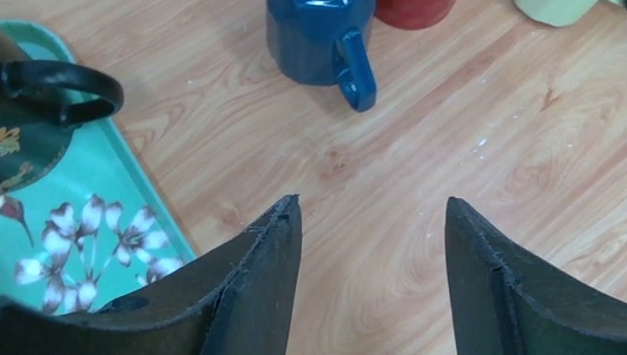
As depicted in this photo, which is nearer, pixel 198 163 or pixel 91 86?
pixel 91 86

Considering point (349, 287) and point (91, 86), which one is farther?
point (349, 287)

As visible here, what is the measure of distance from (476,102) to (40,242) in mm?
349

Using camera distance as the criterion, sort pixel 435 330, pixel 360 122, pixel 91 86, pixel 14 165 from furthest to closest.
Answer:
1. pixel 360 122
2. pixel 435 330
3. pixel 14 165
4. pixel 91 86

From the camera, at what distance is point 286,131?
411 millimetres

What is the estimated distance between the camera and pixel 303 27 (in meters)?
0.332

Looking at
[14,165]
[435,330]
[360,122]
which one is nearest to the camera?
[14,165]

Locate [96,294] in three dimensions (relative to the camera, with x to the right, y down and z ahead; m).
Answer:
(-0.150, 0.081, 0.382)

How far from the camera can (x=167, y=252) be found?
38.9 centimetres

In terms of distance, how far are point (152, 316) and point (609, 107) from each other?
18.02 inches

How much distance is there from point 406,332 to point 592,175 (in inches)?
8.12

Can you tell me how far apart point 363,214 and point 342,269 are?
4.5 cm

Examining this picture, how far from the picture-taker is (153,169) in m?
0.404

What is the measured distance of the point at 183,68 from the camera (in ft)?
1.371

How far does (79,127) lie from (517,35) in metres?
0.368

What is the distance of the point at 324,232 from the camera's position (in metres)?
0.398

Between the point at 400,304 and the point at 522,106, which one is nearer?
the point at 400,304

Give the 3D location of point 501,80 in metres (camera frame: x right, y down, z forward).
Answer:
(0.163, -0.084, 0.423)

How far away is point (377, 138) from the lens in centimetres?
41.2

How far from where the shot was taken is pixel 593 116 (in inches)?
16.51

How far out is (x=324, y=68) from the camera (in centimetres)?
38.3

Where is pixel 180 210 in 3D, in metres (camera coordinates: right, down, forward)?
(-0.098, 0.024, 0.399)

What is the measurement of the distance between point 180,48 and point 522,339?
0.396m
